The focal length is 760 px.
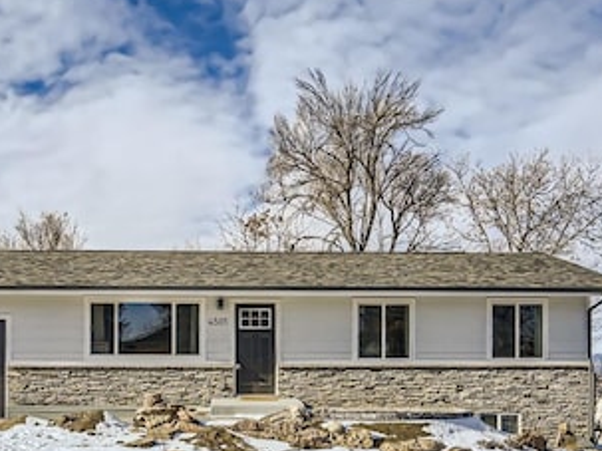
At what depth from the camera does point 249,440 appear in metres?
11.6

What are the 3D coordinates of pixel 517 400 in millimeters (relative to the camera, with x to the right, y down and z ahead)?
(4507, 3671, 16210)

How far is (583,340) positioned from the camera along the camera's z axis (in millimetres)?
16598

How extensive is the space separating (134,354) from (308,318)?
371 centimetres

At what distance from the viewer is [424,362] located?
52.7 feet

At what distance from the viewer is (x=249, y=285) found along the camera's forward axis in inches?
610

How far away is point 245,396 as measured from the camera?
50.8ft

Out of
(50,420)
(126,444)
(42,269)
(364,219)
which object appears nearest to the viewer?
(126,444)

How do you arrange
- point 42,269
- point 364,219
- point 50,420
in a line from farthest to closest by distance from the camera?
point 364,219 > point 42,269 > point 50,420

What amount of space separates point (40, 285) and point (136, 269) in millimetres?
2196

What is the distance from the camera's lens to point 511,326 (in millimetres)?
16463

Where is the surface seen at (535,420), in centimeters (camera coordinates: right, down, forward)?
(487, 408, 1621)

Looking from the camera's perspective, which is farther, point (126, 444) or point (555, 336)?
point (555, 336)

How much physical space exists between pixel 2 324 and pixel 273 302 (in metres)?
5.59

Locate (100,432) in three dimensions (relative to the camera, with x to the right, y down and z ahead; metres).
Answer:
(-3.16, 3.25, 11.70)

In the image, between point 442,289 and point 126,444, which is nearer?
point 126,444

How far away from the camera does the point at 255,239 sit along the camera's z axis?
31718 millimetres

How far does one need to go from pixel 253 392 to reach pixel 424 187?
1707cm

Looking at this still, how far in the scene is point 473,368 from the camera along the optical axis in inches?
636

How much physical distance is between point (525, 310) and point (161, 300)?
7722 mm

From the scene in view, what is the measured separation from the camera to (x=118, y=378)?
49.8 ft

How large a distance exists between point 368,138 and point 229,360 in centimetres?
1694

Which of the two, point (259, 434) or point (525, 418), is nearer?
point (259, 434)
